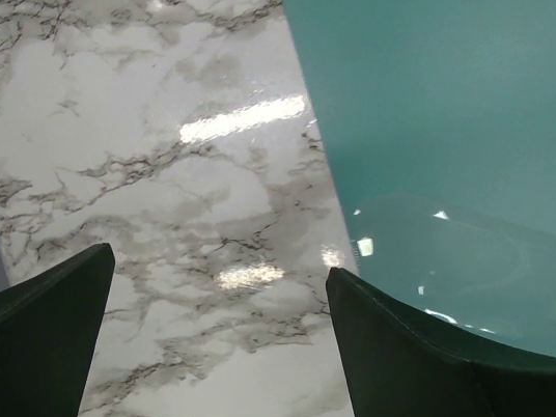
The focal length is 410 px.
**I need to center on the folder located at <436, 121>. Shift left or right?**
Right.

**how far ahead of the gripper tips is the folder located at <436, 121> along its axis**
Roughly 134 millimetres.

